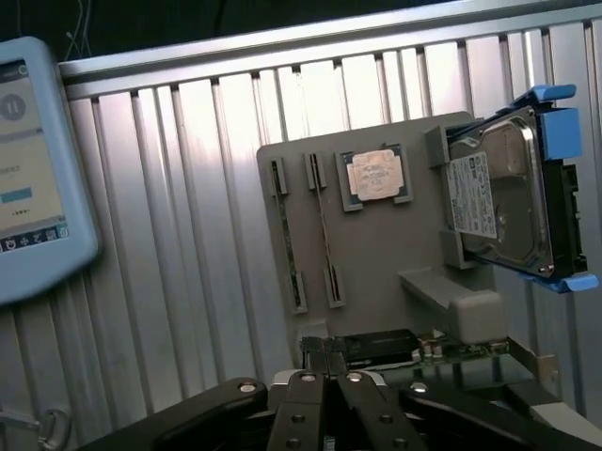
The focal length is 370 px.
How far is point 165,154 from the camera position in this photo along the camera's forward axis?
0.36m

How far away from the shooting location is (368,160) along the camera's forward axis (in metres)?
0.34

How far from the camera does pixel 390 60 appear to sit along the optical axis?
353mm

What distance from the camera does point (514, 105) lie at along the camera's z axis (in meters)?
0.22

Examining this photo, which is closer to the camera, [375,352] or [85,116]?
[375,352]

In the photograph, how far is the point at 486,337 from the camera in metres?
0.22

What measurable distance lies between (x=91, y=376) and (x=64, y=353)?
3.6cm

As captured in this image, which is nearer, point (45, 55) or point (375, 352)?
point (375, 352)

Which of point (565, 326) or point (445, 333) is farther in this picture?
point (565, 326)

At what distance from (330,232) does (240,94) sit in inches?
6.30

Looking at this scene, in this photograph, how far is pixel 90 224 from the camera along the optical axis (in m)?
0.34

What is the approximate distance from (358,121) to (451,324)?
0.682ft

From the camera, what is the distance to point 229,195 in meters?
0.36

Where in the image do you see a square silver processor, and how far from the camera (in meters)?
[376, 175], 0.339 meters

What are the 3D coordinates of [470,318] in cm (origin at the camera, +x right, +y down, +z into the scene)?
(10.3, 5.3, 22.3)

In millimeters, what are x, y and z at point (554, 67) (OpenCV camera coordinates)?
(245, -157, 352)

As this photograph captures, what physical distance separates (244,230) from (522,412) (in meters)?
0.30

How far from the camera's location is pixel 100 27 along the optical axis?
113.2 cm
